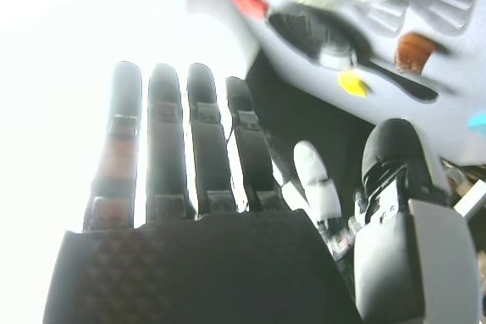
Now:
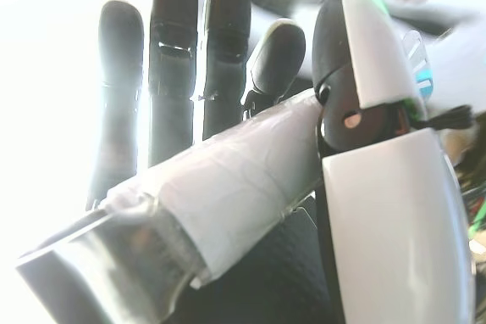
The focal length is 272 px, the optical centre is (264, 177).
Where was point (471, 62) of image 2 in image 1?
[451, 125]
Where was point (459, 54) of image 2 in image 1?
[442, 117]
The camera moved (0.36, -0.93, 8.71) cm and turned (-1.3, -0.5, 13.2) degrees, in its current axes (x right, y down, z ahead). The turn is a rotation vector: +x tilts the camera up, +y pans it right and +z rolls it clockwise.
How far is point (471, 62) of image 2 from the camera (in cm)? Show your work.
Match in image 1: (451, 125)
Lens distortion: too large to triangulate
Depth ≈ 39.2 cm
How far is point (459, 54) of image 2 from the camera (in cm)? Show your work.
Match in image 1: (442, 117)
Lens distortion: too large to triangulate
Depth ≈ 38.2 cm
